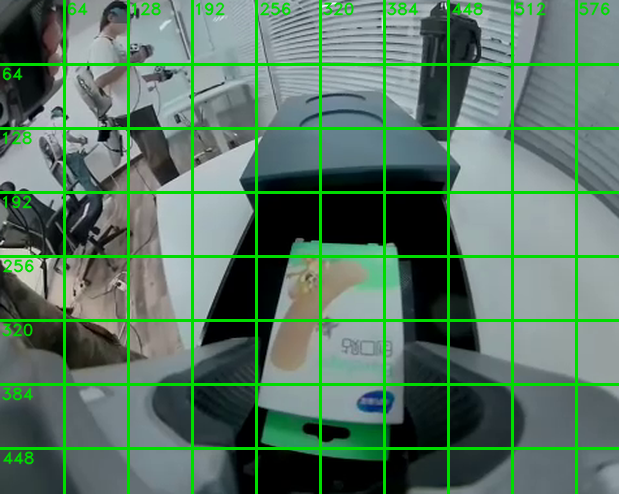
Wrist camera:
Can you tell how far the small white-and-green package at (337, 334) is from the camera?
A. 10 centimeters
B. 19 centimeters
A
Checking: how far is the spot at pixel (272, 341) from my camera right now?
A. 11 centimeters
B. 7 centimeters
A
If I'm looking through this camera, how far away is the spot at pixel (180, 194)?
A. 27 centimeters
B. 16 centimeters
A
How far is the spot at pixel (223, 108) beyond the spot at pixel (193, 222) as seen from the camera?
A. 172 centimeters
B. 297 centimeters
A
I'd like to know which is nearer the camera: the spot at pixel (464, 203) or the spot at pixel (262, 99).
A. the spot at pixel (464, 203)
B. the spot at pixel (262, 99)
A
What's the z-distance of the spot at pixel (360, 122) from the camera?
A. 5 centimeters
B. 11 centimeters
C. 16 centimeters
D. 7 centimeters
C
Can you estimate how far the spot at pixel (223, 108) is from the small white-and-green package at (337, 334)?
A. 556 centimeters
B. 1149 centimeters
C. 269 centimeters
C
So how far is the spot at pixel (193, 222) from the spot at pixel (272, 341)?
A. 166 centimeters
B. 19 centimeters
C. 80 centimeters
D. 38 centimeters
B
